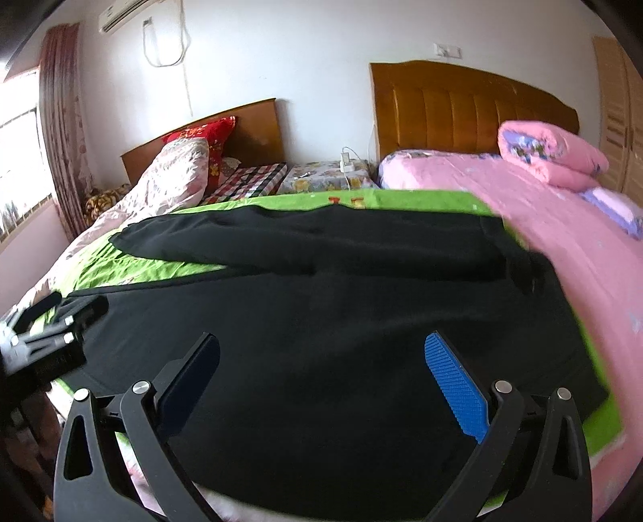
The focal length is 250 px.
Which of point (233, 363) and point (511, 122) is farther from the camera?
point (511, 122)

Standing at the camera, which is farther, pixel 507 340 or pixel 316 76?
pixel 316 76

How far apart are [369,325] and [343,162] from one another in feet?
4.317

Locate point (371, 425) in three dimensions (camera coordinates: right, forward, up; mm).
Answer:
(34, 148, -113)

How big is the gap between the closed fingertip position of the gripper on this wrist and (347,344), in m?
0.082

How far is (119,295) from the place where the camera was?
0.998 ft

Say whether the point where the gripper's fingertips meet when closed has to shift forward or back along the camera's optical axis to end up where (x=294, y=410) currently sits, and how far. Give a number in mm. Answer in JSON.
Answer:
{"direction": "forward", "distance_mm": 35}

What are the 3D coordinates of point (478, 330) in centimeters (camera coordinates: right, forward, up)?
(14.3, 19.0, -5.9)

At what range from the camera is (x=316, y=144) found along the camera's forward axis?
149.2cm

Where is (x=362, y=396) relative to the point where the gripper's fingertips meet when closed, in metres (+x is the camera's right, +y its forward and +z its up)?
(0.028, 0.037, -0.061)

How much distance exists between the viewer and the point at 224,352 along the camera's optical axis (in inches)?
8.46

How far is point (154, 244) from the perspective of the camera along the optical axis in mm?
392

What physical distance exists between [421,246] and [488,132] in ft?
4.901

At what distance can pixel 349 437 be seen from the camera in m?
0.144

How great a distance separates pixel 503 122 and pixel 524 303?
61.18 inches

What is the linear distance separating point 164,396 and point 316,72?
5.539 feet

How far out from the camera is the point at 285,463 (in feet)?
0.431

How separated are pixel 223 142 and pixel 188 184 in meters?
0.461

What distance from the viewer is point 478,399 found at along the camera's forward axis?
0.200ft

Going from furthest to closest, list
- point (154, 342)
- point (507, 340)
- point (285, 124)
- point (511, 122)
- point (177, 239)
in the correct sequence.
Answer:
1. point (285, 124)
2. point (511, 122)
3. point (177, 239)
4. point (154, 342)
5. point (507, 340)

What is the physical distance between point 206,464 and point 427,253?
0.982 feet

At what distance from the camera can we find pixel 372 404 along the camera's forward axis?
0.160m

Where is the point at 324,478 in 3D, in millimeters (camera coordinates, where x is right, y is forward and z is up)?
(0, 120, -142)

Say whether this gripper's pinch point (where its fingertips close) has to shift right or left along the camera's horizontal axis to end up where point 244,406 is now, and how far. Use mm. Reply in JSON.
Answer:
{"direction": "left", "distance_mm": 65}

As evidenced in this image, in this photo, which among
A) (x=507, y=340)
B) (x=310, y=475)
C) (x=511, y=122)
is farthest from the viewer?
(x=511, y=122)

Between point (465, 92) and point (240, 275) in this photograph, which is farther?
point (465, 92)

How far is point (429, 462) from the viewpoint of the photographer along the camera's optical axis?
116mm
